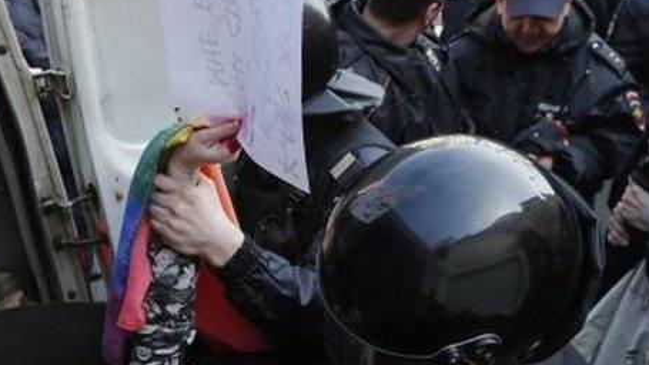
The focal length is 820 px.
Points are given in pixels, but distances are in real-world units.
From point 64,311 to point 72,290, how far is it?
622mm

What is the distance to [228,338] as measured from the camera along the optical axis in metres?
1.79

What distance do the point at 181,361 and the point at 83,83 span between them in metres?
0.92

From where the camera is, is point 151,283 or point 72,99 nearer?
point 151,283

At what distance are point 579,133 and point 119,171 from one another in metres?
1.98

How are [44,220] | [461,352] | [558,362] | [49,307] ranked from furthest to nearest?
[44,220]
[49,307]
[558,362]
[461,352]

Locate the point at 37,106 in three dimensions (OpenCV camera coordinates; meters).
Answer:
(-0.81, -0.22, 2.26)

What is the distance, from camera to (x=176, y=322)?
1.55m

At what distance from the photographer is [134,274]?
1.49 m

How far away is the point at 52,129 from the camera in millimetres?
3932

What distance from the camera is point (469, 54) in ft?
11.9

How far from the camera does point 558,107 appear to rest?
3473 mm

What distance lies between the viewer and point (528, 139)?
3.35m

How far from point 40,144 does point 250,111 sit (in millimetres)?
1293

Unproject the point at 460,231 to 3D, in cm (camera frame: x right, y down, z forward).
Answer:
(20, 8, 130)

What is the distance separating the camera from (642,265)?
7.95 ft

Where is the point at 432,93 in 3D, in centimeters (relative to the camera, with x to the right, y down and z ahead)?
(41, -35, 334)

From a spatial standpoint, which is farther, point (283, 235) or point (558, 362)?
point (283, 235)

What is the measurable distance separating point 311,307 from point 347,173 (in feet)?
1.48

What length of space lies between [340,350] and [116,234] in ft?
3.74

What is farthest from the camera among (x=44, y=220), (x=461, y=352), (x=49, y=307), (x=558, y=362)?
(x=44, y=220)

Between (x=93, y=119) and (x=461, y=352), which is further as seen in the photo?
(x=93, y=119)

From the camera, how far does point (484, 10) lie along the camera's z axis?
14.1ft
